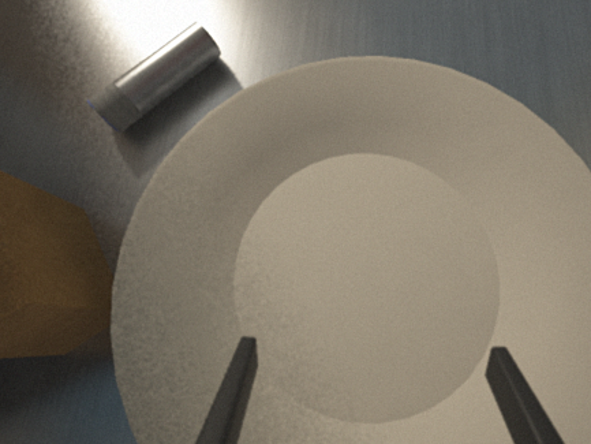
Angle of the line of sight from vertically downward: 19°
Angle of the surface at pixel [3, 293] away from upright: 90°
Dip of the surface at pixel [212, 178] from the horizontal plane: 27°
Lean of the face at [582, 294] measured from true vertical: 63°
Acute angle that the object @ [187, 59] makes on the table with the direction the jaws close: 46°
